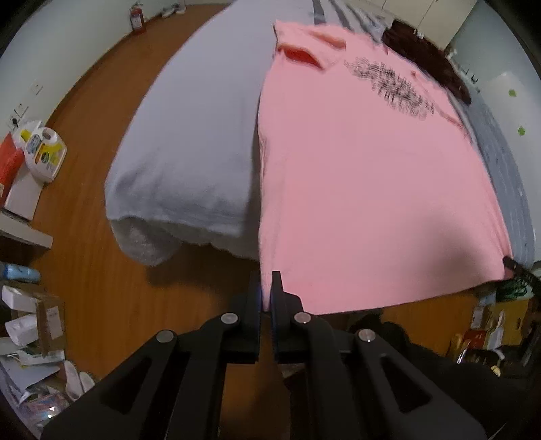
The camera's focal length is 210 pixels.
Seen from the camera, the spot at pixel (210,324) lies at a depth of 7 centimetres.
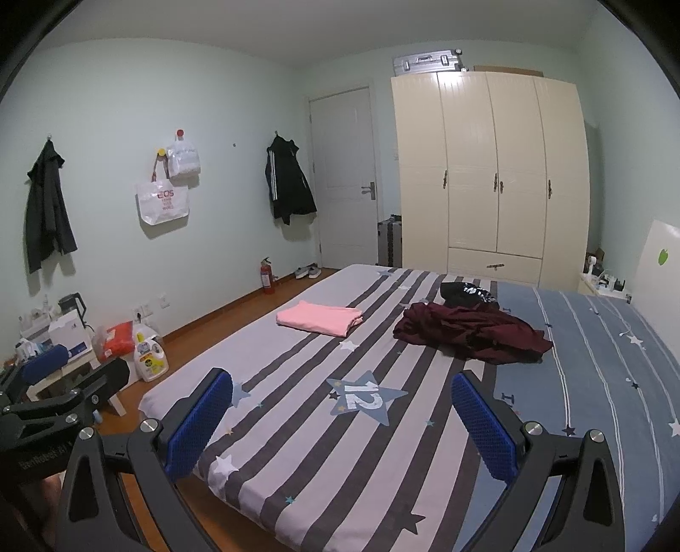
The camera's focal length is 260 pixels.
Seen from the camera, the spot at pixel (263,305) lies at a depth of 234 centimetres.
